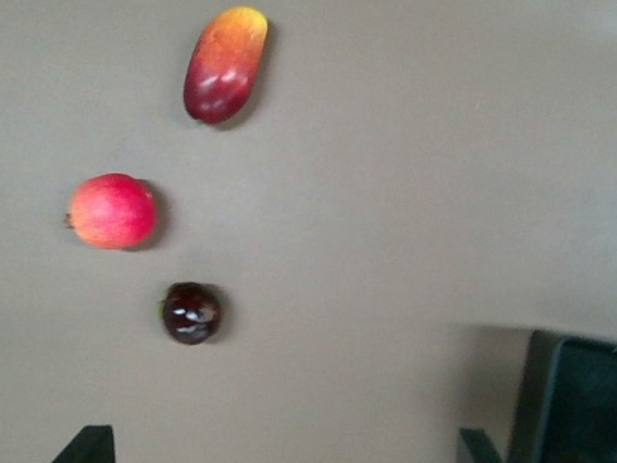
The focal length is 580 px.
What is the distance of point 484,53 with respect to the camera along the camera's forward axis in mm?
577

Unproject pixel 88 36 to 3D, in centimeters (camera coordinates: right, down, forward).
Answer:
(-23.2, -20.6, 61.7)

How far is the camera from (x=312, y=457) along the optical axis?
590mm

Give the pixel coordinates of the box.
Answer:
[557,399]

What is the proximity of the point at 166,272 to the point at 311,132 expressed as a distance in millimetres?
209

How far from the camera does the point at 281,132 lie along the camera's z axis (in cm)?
59.6

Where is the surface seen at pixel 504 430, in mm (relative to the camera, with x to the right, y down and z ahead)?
(196, 200, 572)

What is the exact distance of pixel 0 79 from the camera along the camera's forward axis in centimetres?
62.6

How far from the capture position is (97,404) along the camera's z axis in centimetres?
61.4

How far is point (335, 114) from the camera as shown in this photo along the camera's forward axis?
591 millimetres

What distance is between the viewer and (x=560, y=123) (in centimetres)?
56.9

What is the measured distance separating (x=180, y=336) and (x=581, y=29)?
49.7cm

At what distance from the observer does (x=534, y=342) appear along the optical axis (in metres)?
0.551

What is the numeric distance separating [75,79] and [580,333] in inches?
22.90

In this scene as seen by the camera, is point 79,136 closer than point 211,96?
No

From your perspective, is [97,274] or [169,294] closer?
[169,294]

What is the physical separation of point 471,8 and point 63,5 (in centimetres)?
42.6
